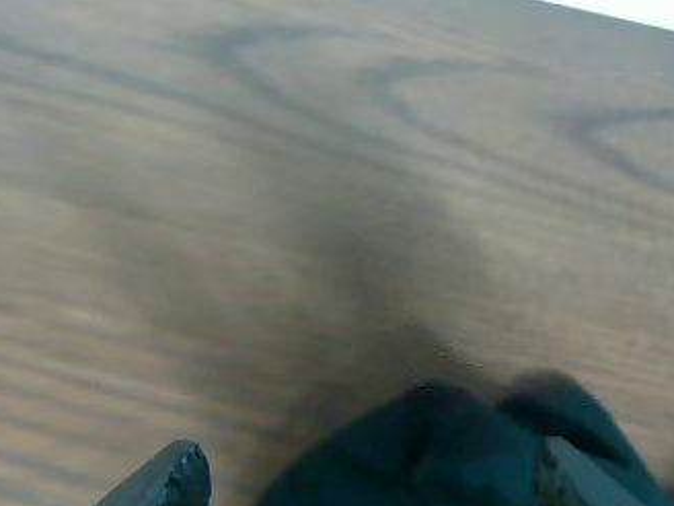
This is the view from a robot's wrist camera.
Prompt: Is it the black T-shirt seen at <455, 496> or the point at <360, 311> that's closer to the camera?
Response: black T-shirt seen at <455, 496>

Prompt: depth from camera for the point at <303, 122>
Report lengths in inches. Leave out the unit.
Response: 13.0

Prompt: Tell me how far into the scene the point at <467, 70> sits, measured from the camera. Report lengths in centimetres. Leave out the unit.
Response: 36.3

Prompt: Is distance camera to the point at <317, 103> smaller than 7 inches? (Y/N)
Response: N

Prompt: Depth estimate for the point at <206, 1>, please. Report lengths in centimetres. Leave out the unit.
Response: 36.2

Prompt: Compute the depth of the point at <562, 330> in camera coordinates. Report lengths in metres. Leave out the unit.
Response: 0.291

